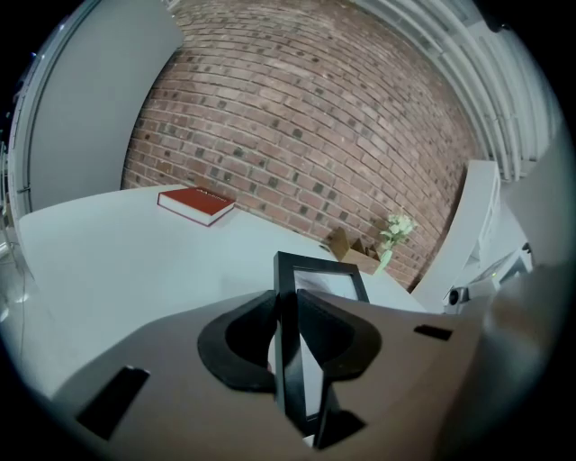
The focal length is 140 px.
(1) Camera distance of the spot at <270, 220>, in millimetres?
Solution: 608 mm
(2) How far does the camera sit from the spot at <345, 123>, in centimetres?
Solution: 49.1 cm
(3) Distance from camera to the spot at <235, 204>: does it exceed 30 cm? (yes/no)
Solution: yes
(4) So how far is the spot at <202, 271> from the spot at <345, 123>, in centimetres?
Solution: 72.9 cm
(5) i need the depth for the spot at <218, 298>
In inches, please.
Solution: 6.4 in
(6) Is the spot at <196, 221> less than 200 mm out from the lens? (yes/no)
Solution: no
